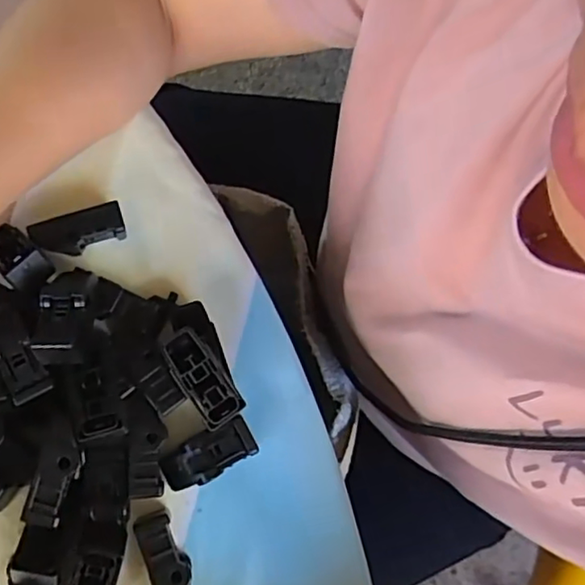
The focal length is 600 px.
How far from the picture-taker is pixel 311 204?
2.069 feet

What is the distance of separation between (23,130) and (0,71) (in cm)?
3.0

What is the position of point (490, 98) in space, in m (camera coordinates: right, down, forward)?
(0.077, -0.077, 0.243)

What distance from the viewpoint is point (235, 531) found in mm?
315

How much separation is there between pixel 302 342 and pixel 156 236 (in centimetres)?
19.7

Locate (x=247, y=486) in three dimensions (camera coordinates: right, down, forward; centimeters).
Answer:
(-2.4, 10.1, 31.8)

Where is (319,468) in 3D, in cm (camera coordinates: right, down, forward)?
(1.3, 9.2, 32.4)

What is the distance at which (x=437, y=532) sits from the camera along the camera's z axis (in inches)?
23.84

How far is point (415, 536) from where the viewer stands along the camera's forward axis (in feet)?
1.990

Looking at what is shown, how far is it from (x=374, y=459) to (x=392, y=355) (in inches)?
11.50

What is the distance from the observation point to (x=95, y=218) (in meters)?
0.306

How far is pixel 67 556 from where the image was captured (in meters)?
0.270

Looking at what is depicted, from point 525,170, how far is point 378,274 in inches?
4.40

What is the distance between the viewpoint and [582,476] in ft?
0.817

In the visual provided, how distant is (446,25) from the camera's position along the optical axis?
0.253 meters

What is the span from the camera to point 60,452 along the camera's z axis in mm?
265

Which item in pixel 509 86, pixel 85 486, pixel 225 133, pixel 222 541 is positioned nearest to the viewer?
pixel 509 86

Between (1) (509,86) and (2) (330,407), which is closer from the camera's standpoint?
(1) (509,86)

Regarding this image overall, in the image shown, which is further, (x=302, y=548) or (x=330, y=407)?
(x=330, y=407)

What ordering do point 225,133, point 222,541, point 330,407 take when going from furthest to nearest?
point 225,133, point 330,407, point 222,541

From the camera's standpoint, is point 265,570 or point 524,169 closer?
point 524,169

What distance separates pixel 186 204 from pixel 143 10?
0.105m
